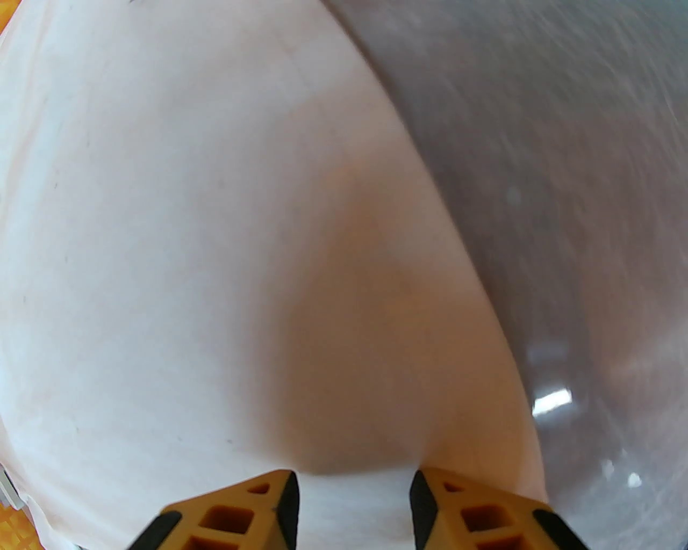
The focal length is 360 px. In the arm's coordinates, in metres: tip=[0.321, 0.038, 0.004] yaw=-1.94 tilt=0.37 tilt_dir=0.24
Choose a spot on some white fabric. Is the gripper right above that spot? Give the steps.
White fabric: at (239, 287)
Where the gripper would land: (356, 473)
Gap right in the picture ~ -0.029 m
Gap up in the picture ~ 0.051 m
Picture right, in the arm's axes = (cos(yaw), sin(yaw)) = (cos(-1.94), sin(-1.94)) = (-0.361, -0.933)
Picture up, in the arm's axes = (-sin(yaw), cos(yaw)) = (0.933, -0.361)
Move = gap right * picture right + gap up * picture up = -0.029 * (-0.361, -0.933) + 0.051 * (0.933, -0.361) = (0.058, 0.009) m
Goal = tip + move = (0.321, 0.038) + (0.058, 0.009) = (0.379, 0.047) m
Length of the move = sqrt(0.058**2 + 0.009**2) = 0.059 m
Lined up (within 0.02 m)? 0.059 >= 0.02, so no
